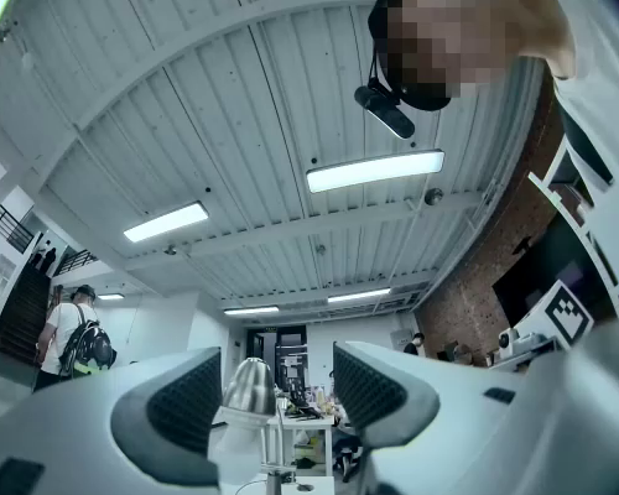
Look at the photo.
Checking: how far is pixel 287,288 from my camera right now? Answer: Close to 3.636 meters.
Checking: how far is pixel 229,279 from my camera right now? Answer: Close to 3.144 meters.
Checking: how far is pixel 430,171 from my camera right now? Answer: Close to 1.479 meters.
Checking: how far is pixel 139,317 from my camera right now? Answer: Close to 2.781 meters.
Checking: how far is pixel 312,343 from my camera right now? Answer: Close to 4.192 meters.
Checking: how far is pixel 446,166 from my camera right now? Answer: Close to 1.792 meters.
